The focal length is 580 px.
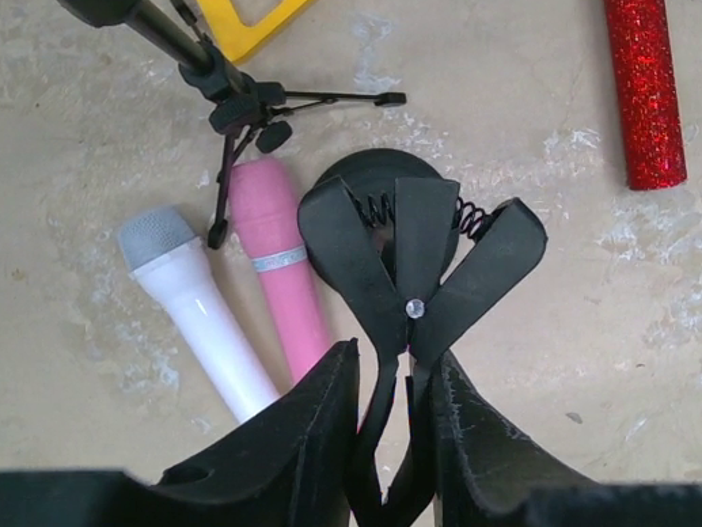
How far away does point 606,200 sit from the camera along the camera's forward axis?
41.2 centimetres

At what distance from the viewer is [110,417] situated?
43.9 cm

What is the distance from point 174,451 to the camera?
1.443 ft

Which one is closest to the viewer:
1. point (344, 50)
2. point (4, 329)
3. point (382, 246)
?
point (382, 246)

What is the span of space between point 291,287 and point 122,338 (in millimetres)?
133

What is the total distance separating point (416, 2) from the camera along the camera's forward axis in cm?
40.2

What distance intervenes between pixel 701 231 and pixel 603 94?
0.129 meters

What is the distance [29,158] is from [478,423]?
41.8cm

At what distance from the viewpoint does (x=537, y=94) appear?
40.6 centimetres

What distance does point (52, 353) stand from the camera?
43.5 centimetres

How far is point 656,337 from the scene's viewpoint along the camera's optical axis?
0.421 metres

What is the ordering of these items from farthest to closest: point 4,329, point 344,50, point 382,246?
point 4,329 > point 344,50 > point 382,246

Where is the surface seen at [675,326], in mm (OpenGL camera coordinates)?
(249, -49, -420)

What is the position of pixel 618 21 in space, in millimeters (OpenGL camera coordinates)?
(180, 164, -370)

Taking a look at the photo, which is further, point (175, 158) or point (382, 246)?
point (175, 158)

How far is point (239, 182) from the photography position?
14.85 inches

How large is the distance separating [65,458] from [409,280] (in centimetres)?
40.4

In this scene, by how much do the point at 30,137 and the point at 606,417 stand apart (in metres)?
0.458

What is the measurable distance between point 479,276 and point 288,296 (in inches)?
10.78

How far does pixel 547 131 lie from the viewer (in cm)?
40.8

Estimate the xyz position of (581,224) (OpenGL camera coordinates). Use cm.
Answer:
(17.1, 2.9, -41.4)

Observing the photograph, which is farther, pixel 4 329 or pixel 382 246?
pixel 4 329

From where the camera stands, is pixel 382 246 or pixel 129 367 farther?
pixel 129 367
